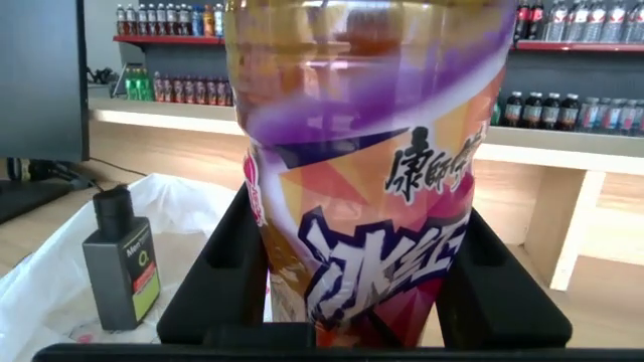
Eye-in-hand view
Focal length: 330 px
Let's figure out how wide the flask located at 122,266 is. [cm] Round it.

7 cm

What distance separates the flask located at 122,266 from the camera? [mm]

302 mm

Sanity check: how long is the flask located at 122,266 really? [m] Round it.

0.14 m

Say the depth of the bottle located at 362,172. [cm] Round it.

6 cm

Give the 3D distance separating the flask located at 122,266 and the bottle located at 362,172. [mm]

317 mm

